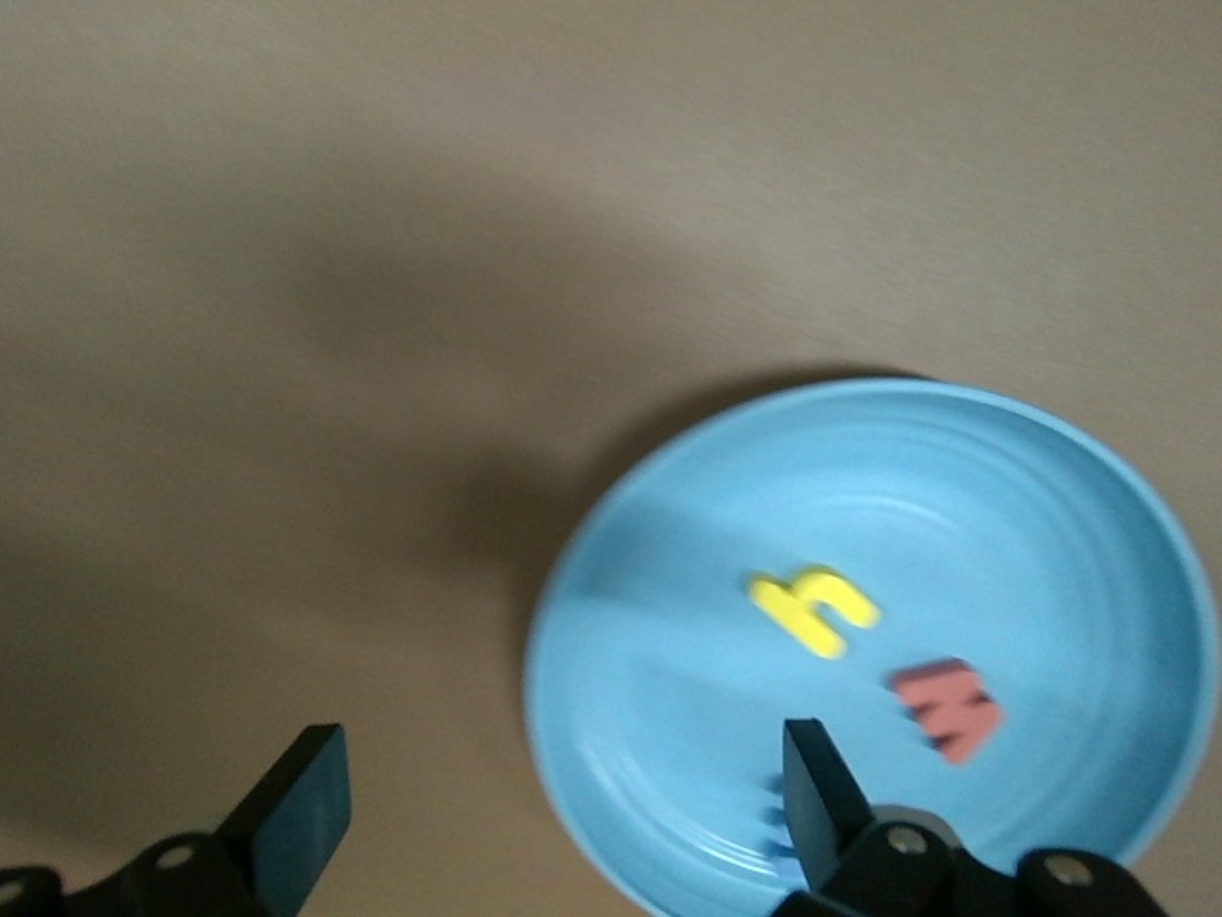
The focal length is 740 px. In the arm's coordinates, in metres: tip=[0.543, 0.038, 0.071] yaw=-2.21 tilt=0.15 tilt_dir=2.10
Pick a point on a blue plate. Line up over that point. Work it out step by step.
Blue plate: at (1007, 549)
Where the gripper would land: (589, 611)
Error right in the image ≈ 0.125 m
Error up in the image ≈ 0.016 m
Image right, in the arm's axes = (cos(yaw), sin(yaw)) = (cos(-2.21), sin(-2.21)) = (-0.597, -0.803)
Image up, in the arm's axes = (-sin(yaw), cos(yaw)) = (0.803, -0.597)
Move = error right · image right + error up · image up = 0.125 · (-0.597, -0.803) + 0.016 · (0.803, -0.597) = (-0.062, -0.110) m
Goal = tip + move = (0.543, 0.038) + (-0.062, -0.110) = (0.481, -0.072) m
Distance to move = √((-0.062)² + (-0.110)²) = 0.126 m
Lined up to begin with (within 0.02 m)? 0.126 ≥ 0.02, so no
